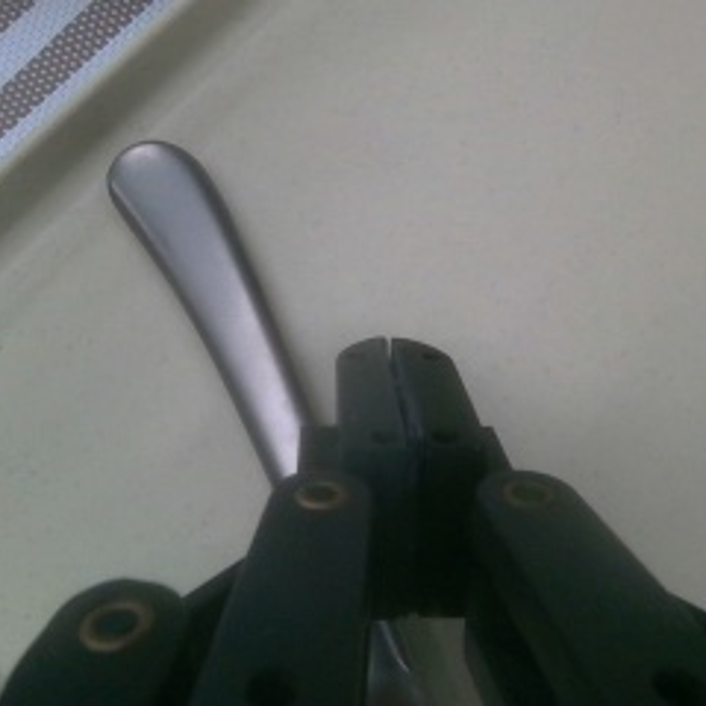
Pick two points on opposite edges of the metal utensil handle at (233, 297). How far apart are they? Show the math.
Physical size: about 1.5 cm
Edges: (191, 322), (258, 284)
Apparent size = sqrt((258 - 191)^2 + (322 - 284)^2) = 77 px
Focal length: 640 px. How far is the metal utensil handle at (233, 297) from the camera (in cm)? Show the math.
Distance from the camera = focal length * physical size / apparent size = 640 * 1.5 / 77 = 12.5 cm
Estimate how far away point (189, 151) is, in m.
0.13
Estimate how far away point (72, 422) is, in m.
0.12
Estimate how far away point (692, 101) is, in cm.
12.9
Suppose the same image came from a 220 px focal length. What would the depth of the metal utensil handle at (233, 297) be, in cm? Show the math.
Distance from the camera = focal length * physical size / apparent size = 220 * 1.5 / 77 = 4.3 cm
